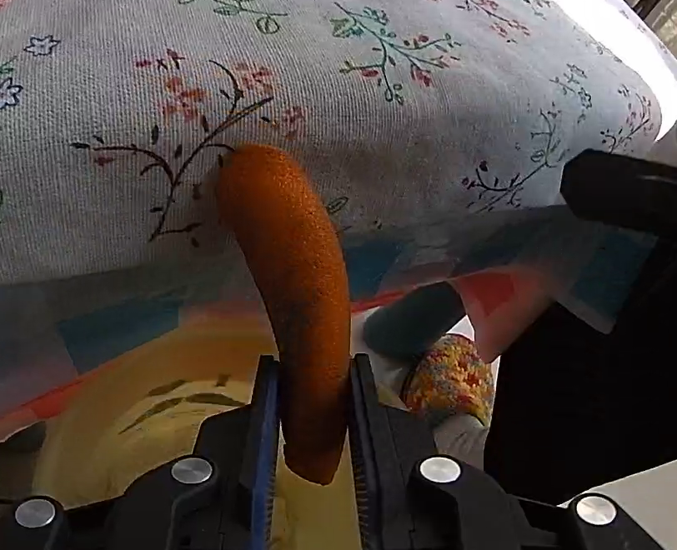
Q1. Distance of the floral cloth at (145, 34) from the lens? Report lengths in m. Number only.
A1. 0.113

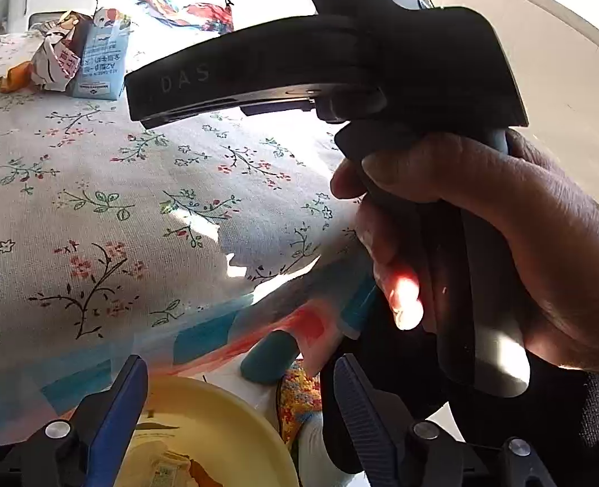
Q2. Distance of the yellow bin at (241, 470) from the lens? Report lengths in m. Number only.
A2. 0.322

